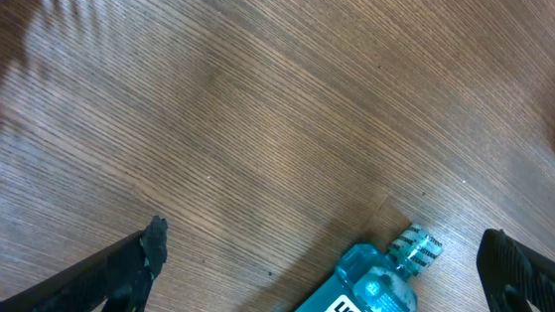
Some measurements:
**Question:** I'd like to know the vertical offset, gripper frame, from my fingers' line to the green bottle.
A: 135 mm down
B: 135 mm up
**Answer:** A

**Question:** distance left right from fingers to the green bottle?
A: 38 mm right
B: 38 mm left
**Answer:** A

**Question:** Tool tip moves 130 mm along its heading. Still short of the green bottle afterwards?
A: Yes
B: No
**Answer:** B

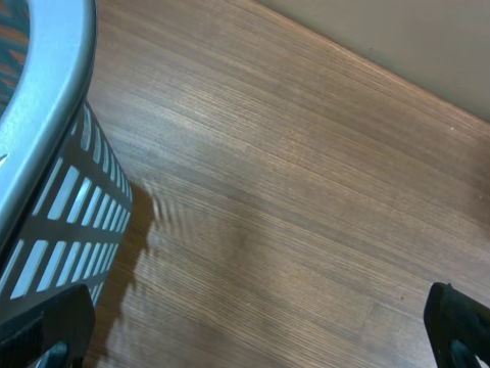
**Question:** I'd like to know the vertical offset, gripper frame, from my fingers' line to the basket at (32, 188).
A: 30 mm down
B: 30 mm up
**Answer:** B

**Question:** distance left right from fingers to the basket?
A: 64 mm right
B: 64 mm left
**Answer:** B

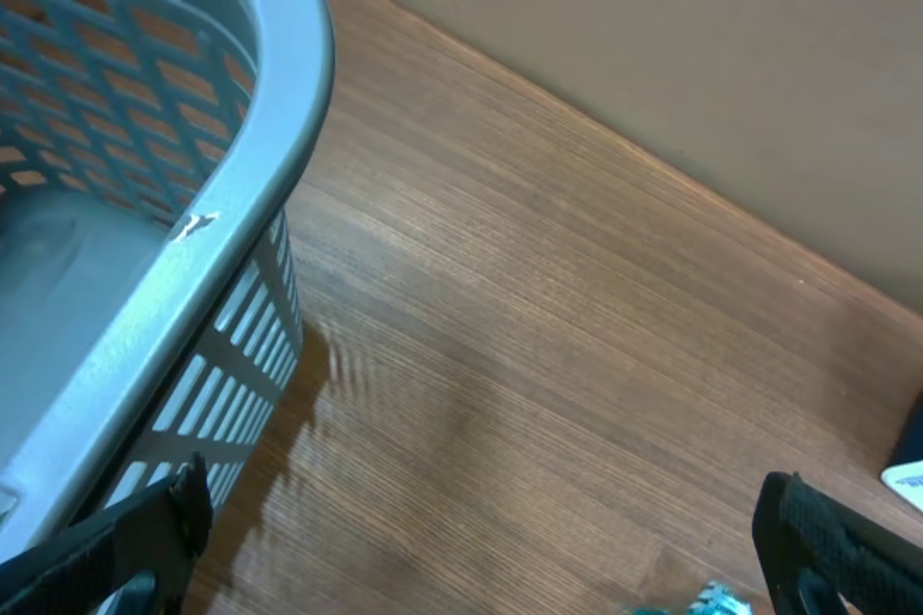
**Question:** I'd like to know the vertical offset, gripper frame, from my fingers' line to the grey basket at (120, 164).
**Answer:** 7 mm up

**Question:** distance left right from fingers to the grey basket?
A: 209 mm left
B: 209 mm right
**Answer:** A

